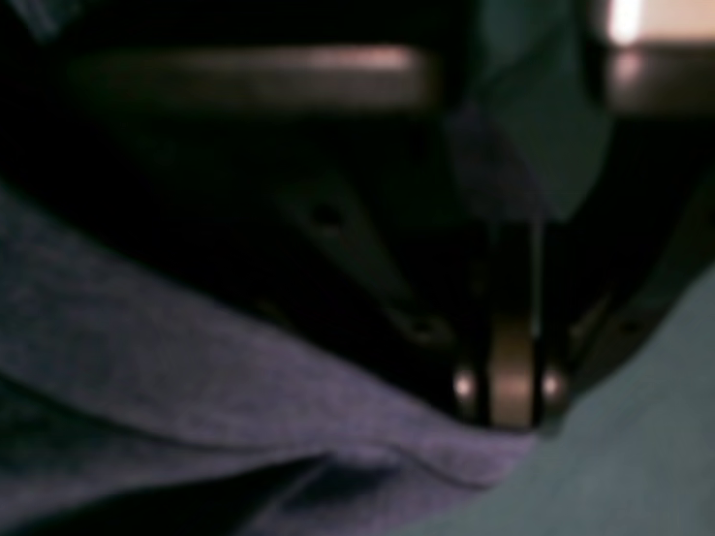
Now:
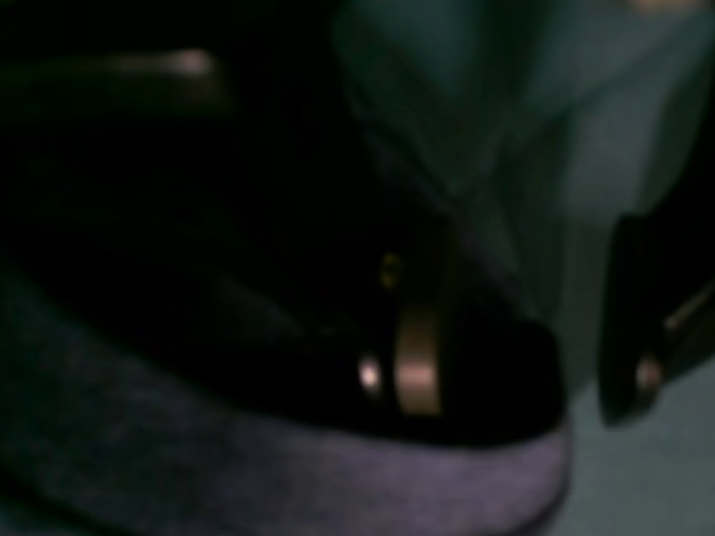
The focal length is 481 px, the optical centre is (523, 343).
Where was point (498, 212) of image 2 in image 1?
[519, 97]
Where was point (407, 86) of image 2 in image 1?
out of view
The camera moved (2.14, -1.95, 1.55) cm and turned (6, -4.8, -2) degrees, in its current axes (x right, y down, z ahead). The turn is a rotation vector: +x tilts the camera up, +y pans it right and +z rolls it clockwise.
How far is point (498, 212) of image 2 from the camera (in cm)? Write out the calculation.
Same point in image 1: (519, 97)
Lens distortion: too large to triangulate
Depth by eye ≈ 14.2 cm
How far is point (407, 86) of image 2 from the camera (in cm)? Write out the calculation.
Same point in image 1: out of view, so can't triangulate
Depth by eye ≈ 13.9 cm
